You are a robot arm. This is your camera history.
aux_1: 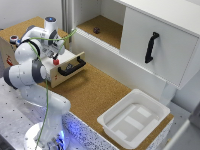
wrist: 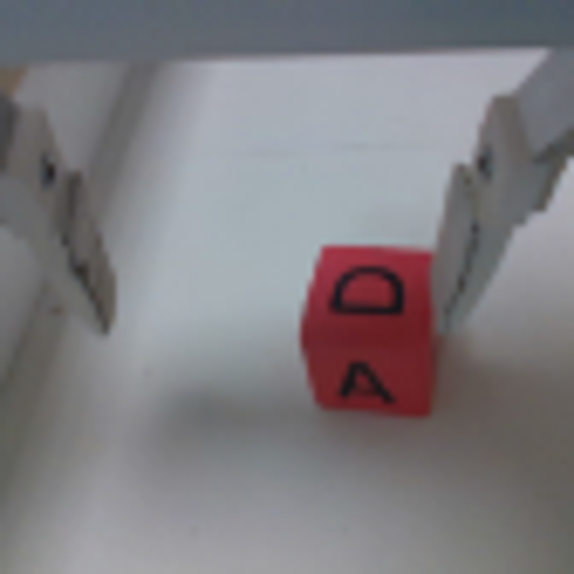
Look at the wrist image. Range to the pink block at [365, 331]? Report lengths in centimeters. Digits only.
18
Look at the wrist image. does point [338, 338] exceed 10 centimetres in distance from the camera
Yes
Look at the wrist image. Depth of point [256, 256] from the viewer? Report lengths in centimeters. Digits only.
25
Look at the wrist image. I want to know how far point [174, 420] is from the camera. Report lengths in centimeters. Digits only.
22
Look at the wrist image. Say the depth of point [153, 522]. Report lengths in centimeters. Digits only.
20
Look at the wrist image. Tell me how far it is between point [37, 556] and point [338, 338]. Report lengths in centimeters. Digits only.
10
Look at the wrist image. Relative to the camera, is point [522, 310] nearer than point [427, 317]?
No
